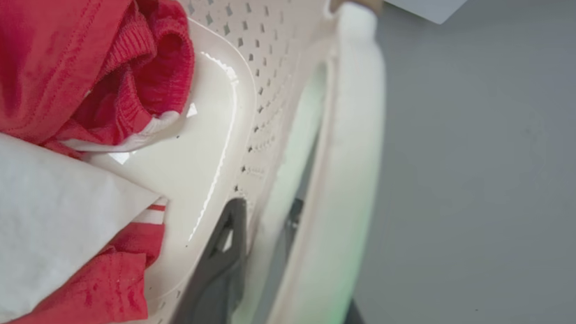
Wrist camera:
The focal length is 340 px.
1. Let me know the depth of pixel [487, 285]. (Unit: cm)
Looks like 41.0 cm.
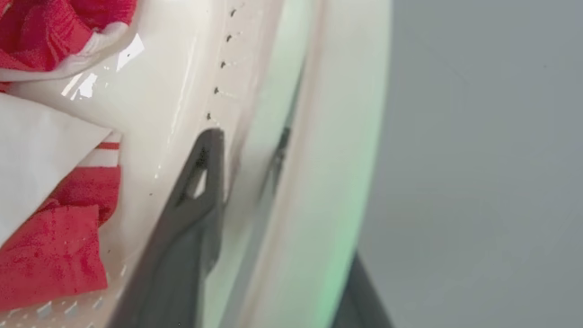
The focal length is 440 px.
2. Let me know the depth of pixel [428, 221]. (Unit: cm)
Looks like 26.4 cm.
